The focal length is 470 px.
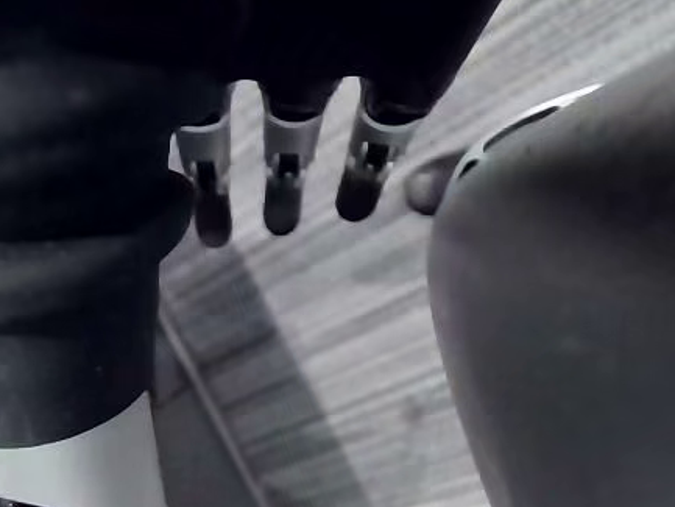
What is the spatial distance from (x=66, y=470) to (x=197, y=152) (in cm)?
10.7

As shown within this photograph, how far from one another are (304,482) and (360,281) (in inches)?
12.74

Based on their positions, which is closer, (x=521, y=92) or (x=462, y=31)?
(x=462, y=31)

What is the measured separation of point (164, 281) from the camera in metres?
0.712

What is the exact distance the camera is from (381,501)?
0.662m

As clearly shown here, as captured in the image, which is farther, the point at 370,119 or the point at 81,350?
the point at 370,119

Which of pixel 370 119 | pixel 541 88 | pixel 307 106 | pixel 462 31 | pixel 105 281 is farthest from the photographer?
pixel 541 88

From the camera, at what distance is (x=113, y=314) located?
58 mm

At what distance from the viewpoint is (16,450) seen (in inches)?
2.25

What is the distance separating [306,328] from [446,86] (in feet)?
1.886

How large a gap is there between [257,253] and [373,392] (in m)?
0.254

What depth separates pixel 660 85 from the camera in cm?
17.0

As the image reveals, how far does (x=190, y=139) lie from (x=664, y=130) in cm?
14.0

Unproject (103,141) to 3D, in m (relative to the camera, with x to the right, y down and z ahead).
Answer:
(-0.025, -0.012, 0.049)

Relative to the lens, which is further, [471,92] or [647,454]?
[471,92]

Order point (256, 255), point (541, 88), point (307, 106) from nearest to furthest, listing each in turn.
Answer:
1. point (307, 106)
2. point (541, 88)
3. point (256, 255)

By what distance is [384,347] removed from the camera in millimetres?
643

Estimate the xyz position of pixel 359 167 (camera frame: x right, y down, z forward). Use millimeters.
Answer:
(7, -28, 165)

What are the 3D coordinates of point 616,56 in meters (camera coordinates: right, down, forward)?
(0.276, -0.194, 0.546)

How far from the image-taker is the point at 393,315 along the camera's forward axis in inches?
25.02

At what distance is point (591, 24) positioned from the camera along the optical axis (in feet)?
1.799

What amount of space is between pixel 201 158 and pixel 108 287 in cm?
10.1

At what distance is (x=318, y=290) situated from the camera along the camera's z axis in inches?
25.86
